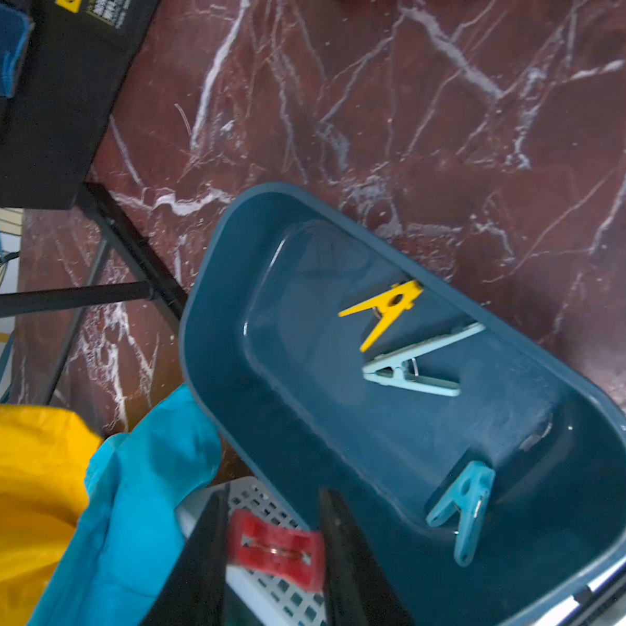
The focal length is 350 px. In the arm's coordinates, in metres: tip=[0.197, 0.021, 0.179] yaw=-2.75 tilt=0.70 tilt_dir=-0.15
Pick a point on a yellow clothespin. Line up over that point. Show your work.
Yellow clothespin: pixel (383, 312)
Where the gripper would land: (424, 364)
Offset right in the image ~ -0.025 m
Offset up in the image ~ 0.031 m
Image right, in the arm's axes = (cos(yaw), sin(yaw)) = (cos(-2.75), sin(-2.75)) = (-0.924, -0.382)
Image up, in the arm's axes = (-sin(yaw), cos(yaw)) = (0.382, -0.924)
Move = offset right * image right + offset up * image up = -0.025 * (-0.924, -0.382) + 0.031 * (0.382, -0.924) = (0.035, -0.019) m
Goal = tip + move = (0.197, 0.021) + (0.035, -0.019) = (0.232, 0.002) m
Distance to move = sqrt(0.035**2 + (-0.019)**2) = 0.040 m
Lined up before moving (within 0.02 m)? 0.040 >= 0.02, so no
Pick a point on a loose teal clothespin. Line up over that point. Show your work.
Loose teal clothespin: pixel (464, 508)
Where the gripper would land: (424, 364)
Offset right in the image ~ 0.030 m
Offset up in the image ~ -0.076 m
Image right, in the arm's axes = (cos(yaw), sin(yaw)) = (cos(-2.75), sin(-2.75)) = (-0.924, -0.382)
Image up, in the arm's axes = (-sin(yaw), cos(yaw)) = (0.382, -0.924)
Move = offset right * image right + offset up * image up = 0.030 * (-0.924, -0.382) + (-0.076) * (0.382, -0.924) = (-0.057, 0.059) m
Goal = tip + move = (0.197, 0.021) + (-0.057, 0.059) = (0.140, 0.080) m
Distance to move = sqrt((-0.057)**2 + 0.059**2) = 0.082 m
Lined up before moving (within 0.02 m)? 0.082 >= 0.02, so no
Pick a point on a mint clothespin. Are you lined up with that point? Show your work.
Mint clothespin: pixel (397, 362)
Where the gripper would land: (424, 364)
Offset right in the image ~ -0.014 m
Offset up in the image ~ 0.001 m
Image right, in the arm's axes = (cos(yaw), sin(yaw)) = (cos(-2.75), sin(-2.75)) = (-0.924, -0.382)
Image up, in the arm's axes = (-sin(yaw), cos(yaw)) = (0.382, -0.924)
Move = offset right * image right + offset up * image up = -0.014 * (-0.924, -0.382) + 0.001 * (0.382, -0.924) = (0.013, 0.004) m
Goal = tip + move = (0.197, 0.021) + (0.013, 0.004) = (0.210, 0.025) m
Distance to move = sqrt(0.013**2 + 0.004**2) = 0.014 m
Lined up (within 0.02 m)? 0.014 < 0.02, so yes
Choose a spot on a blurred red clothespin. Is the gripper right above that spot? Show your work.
Blurred red clothespin: pixel (278, 550)
Where the gripper would land: (424, 364)
Offset right in the image ~ -0.004 m
Offset up in the image ~ -0.019 m
Image right, in the arm's axes = (cos(yaw), sin(yaw)) = (cos(-2.75), sin(-2.75)) = (-0.924, -0.382)
Image up, in the arm's axes = (-sin(yaw), cos(yaw)) = (0.382, -0.924)
Move = offset right * image right + offset up * image up = -0.004 * (-0.924, -0.382) + (-0.019) * (0.382, -0.924) = (-0.004, 0.019) m
Goal = tip + move = (0.197, 0.021) + (-0.004, 0.019) = (0.193, 0.040) m
Distance to move = sqrt((-0.004)**2 + 0.019**2) = 0.019 m
Lined up (within 0.02 m)? 0.019 < 0.02, so yes
